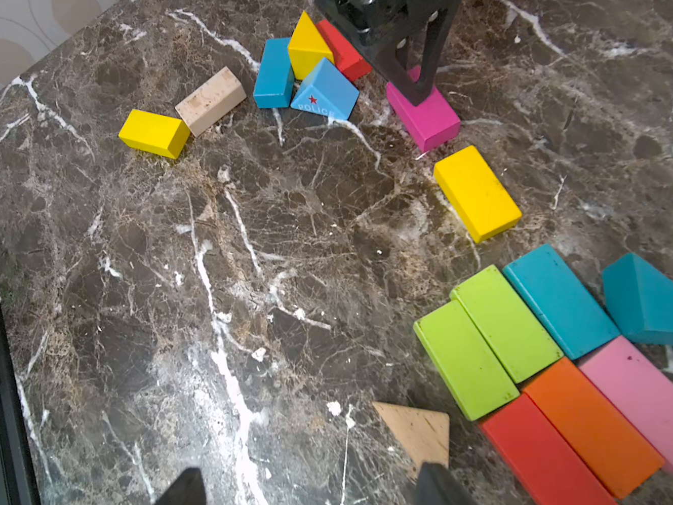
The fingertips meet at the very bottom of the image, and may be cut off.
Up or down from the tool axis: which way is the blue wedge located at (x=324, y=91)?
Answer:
up
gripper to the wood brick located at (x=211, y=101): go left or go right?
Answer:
left
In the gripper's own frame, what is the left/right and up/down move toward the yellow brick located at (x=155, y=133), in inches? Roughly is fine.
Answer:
left by 6 inches, up by 3 inches
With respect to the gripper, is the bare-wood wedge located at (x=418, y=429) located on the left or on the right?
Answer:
right
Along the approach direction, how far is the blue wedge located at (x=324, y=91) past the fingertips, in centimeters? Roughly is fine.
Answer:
approximately 24 centimeters
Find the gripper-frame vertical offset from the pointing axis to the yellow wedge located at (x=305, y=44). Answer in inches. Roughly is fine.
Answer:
up by 5 inches
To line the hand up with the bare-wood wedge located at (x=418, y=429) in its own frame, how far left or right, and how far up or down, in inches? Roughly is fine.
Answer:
right by 2 inches, down by 2 inches
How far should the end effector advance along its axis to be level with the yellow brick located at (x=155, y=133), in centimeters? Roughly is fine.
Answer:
approximately 27 centimeters
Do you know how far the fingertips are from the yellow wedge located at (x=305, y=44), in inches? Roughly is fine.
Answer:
approximately 12 inches
